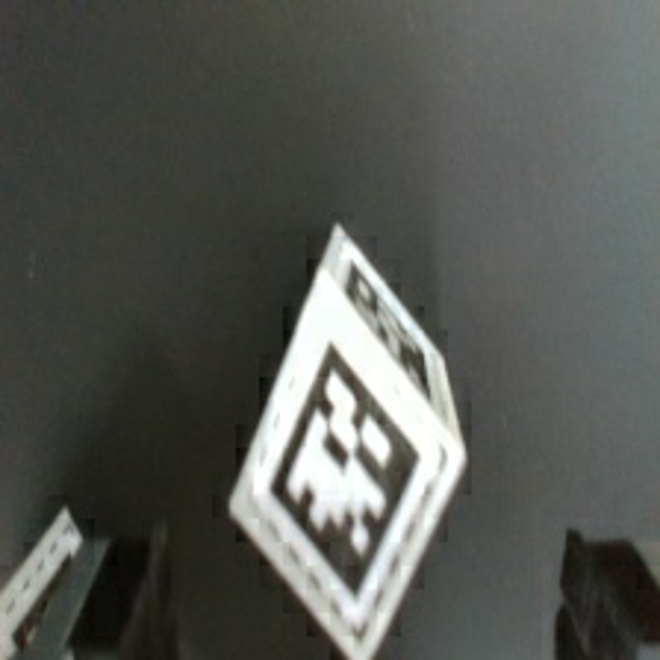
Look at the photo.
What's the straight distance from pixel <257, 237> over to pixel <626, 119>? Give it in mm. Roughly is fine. 81 mm
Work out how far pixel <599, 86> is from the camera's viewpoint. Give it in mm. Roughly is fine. 97 mm
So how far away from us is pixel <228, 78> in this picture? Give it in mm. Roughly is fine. 104 mm
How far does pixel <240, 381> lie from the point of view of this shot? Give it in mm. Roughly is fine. 114 mm
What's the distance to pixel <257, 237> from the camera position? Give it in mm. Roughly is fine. 108 mm
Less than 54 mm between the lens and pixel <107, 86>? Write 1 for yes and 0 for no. 0
